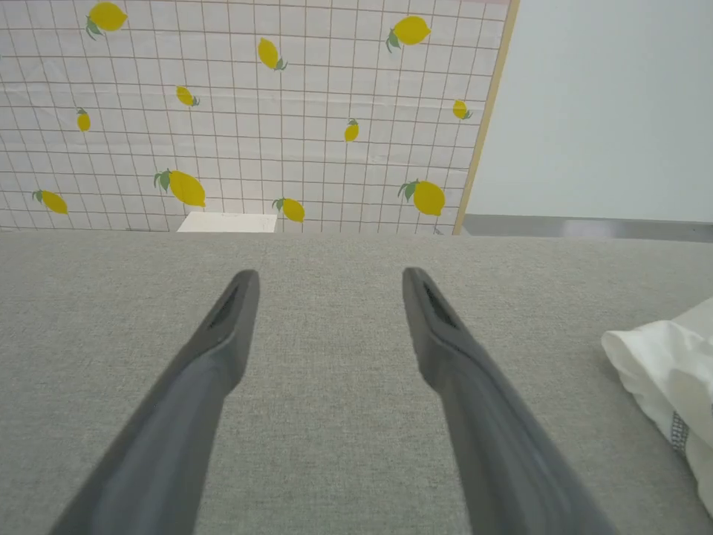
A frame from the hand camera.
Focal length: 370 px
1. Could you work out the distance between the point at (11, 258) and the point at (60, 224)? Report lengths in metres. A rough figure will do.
Approximately 0.68 meters.
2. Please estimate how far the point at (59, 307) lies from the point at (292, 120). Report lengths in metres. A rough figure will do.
Approximately 0.61 meters.
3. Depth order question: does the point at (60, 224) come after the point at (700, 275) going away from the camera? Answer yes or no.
Yes.
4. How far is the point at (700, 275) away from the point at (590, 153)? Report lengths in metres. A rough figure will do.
Approximately 0.79 meters.
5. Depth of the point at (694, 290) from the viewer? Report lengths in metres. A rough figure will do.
Approximately 0.37 meters.
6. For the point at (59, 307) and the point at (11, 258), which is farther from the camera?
The point at (11, 258).
